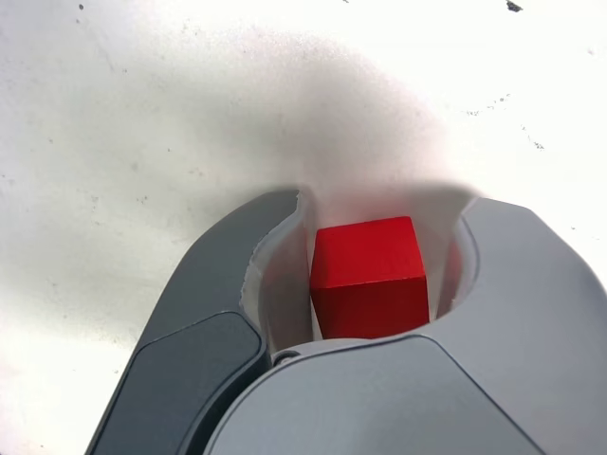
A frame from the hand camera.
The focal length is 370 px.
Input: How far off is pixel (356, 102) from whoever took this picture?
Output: Approx. 131 millimetres
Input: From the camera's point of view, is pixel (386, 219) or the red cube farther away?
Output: Pixel (386, 219)
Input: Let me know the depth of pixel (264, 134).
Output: Approx. 140 millimetres
